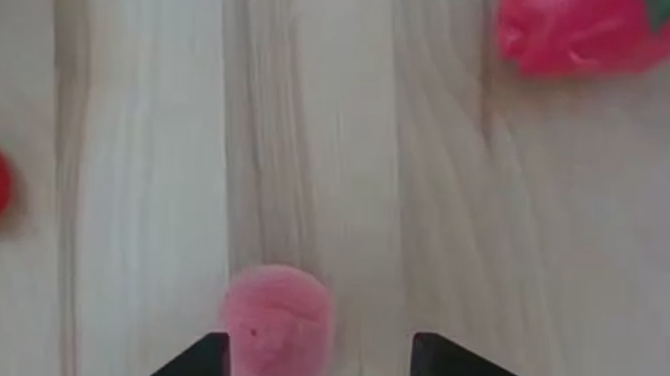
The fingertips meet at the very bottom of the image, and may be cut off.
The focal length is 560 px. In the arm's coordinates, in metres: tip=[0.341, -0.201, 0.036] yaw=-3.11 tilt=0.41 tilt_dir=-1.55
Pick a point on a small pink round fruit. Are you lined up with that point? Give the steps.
Small pink round fruit: pixel (276, 311)
Spot straight below the gripper: (318, 352)
Error right in the image ≈ -0.010 m
Error up in the image ≈ 0.010 m
Image right, in the arm's axes = (cos(yaw), sin(yaw)) = (cos(-3.11), sin(-3.11)) = (-1.000, -0.032)
Image up, in the arm's axes = (-sin(yaw), cos(yaw)) = (0.032, -1.000)
Move = error right × image right + error up × image up = -0.010 × (-1.000, -0.032) + 0.010 × (0.032, -1.000) = (0.010, -0.010) m
Goal = tip + move = (0.341, -0.201) + (0.010, -0.010) = (0.351, -0.211) m
Length of the move = √(0.010² + (-0.010)²) = 0.014 m
Lined up (within 0.02 m)? 0.014 < 0.02, so yes
